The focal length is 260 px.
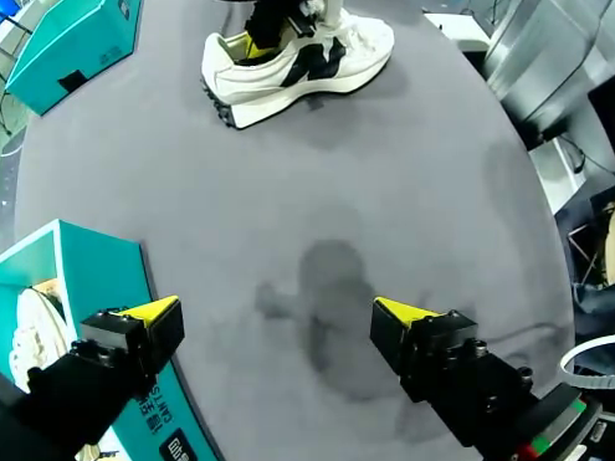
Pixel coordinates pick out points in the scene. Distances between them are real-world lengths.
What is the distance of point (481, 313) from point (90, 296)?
1.444 feet

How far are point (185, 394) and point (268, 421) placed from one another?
108 mm

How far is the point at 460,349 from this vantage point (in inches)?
2.66

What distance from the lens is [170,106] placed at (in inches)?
12.83

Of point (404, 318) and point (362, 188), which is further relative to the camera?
point (362, 188)

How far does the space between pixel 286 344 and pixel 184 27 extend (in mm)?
574

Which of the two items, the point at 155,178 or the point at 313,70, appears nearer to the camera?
the point at 313,70

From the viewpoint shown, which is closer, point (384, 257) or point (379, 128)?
point (384, 257)

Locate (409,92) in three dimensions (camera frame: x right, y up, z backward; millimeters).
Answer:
(157, 203, -335)

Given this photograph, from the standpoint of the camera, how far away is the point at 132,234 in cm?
29.2

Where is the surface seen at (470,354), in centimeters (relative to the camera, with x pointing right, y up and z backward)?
(5.1, -4.0, -6.4)

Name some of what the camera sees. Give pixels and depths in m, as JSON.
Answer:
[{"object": "sneaker", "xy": [311, 59], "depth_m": 0.260}]

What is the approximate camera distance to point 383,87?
0.335 meters

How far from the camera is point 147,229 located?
0.293 metres

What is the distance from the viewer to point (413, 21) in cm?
37.0

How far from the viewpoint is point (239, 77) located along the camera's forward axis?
0.802 feet

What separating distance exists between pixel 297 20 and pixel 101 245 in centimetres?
29.8

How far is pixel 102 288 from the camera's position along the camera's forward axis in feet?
0.632
